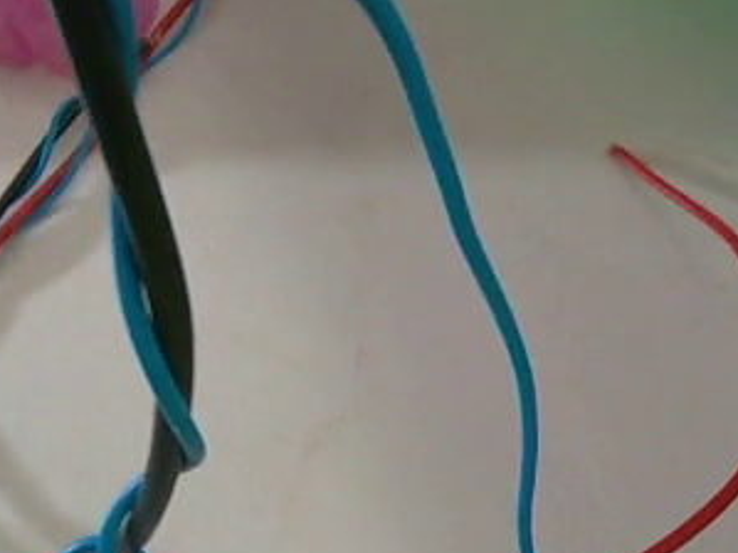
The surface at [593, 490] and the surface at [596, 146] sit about 10.0 cm from each other.
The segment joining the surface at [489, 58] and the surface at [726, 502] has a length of 14.6 cm.
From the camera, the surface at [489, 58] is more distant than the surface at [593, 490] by 6.7 cm.
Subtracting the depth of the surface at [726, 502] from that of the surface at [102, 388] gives 3.3 cm.
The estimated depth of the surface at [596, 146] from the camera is 27.0 cm.
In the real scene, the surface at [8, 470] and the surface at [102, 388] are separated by 2.9 cm, point to point.
